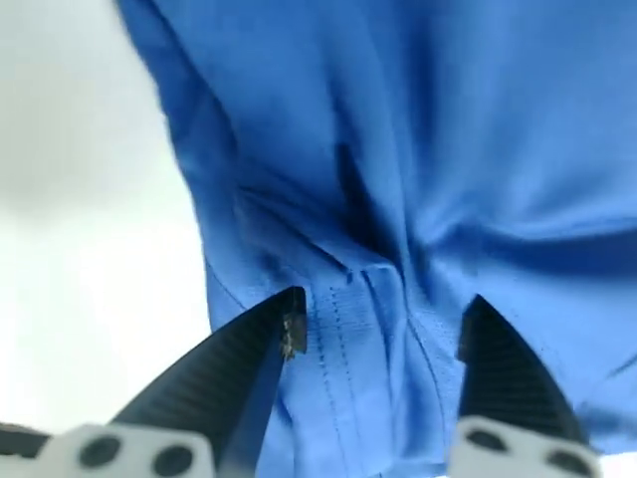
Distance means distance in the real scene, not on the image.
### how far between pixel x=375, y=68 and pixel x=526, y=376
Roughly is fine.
Around 8 cm.

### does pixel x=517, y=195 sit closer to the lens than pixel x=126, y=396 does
yes

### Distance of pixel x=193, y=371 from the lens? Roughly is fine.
It's roughly 10 cm from the lens.

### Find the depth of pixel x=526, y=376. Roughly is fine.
Somewhere near 9 cm.

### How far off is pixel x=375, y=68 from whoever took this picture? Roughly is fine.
Around 12 cm.

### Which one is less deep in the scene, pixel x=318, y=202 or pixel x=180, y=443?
Pixel x=180, y=443 is closest.

